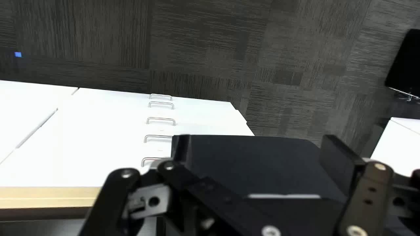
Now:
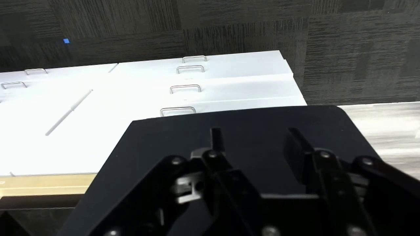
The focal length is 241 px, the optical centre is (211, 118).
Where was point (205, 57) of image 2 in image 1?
[171, 97]
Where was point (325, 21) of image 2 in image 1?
[262, 87]
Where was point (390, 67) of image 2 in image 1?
[301, 128]
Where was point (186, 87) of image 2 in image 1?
[162, 120]
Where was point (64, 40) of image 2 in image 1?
[15, 53]
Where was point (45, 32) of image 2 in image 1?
out of view
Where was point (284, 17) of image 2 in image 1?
[235, 77]
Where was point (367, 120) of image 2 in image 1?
hidden
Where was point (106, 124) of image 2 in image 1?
[89, 144]
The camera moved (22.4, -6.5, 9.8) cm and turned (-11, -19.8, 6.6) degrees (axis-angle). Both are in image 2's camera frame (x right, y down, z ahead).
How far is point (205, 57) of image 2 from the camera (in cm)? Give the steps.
In image 1: (171, 97)
Lens distortion: small
Without the rotation = (171, 97) rotated by (11, 19.8, -6.6) degrees = (250, 49)
Disparity in x = 250 - 205 = 45 px
Pixels from centre = 250 - 211 = 39 px
Depth = (focal length * move right - pixels from centre * move ahead) / disparity = (241 * 22.4 - 39 * 9.8) / 45 = (5398.4 - 382.2) / 45 = 5016.2 / 45 = 111.5 cm
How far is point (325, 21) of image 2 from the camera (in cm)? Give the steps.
In image 1: (262, 87)
Lens distortion: small
Without the rotation = (262, 87) rotated by (11, 19.8, -6.6) degrees = (358, 17)
Disparity in x = 358 - 325 = 33 px
Pixels from centre = 358 - 211 = 147 px
Depth = (focal length * move right - pixels from centre * move ahead) / disparity = (241 * 22.4 - 147 * 9.8) / 33 = (5398.4 - 1440.6) / 33 = 3957.8 / 33 = 119.9 cm
